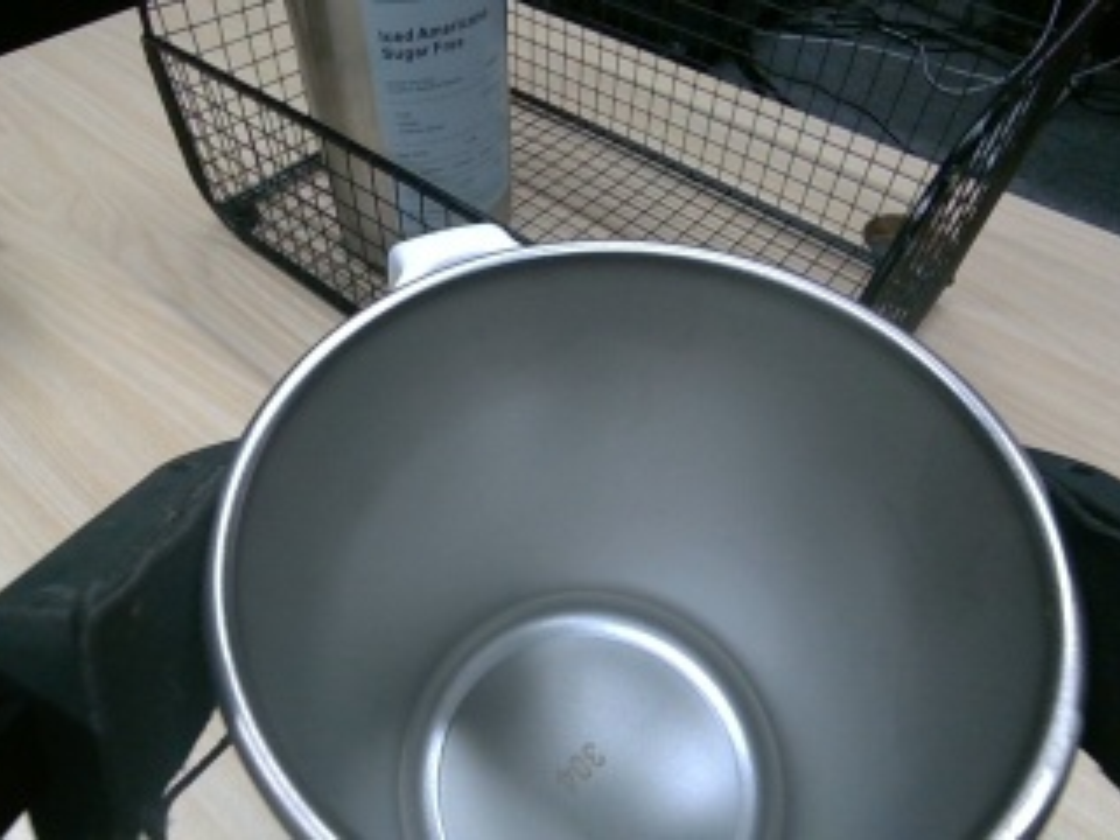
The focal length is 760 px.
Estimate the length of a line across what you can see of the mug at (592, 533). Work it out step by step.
Actual size ≈ 7.7 cm
Edge pixels: (215, 533), (1058, 533)
Apparent size = 1058 − 215 = 843 px
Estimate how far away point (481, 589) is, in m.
0.105
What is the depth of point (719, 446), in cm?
9.8
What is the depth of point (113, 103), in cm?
47.2
